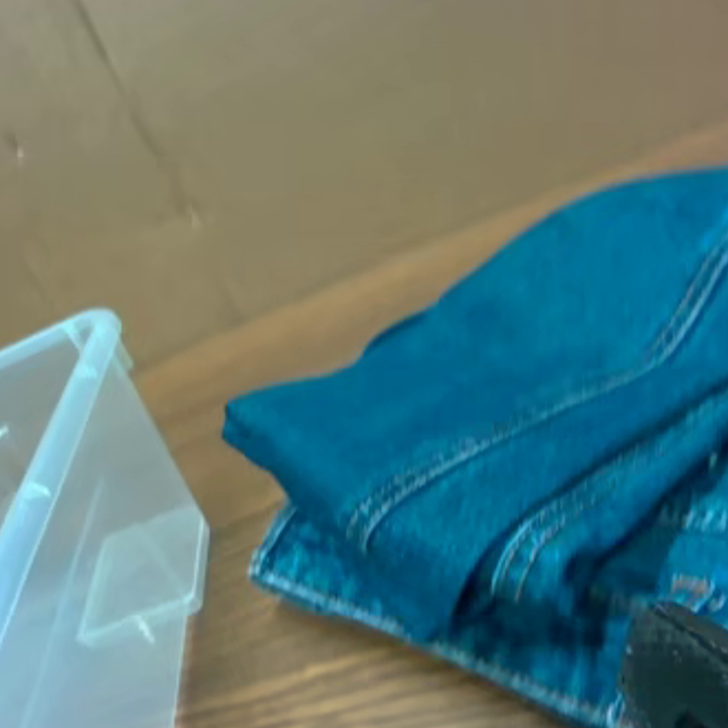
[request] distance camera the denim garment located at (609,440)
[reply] 25 cm.
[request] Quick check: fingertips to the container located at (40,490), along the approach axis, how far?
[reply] 14 cm.
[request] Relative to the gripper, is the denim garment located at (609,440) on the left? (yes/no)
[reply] No.
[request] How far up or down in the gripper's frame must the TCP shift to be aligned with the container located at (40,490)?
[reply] 7 cm down.
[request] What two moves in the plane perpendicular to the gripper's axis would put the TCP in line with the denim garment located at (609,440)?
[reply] 11 cm right / 6 cm down.
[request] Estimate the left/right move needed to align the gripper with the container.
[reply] 9 cm left.
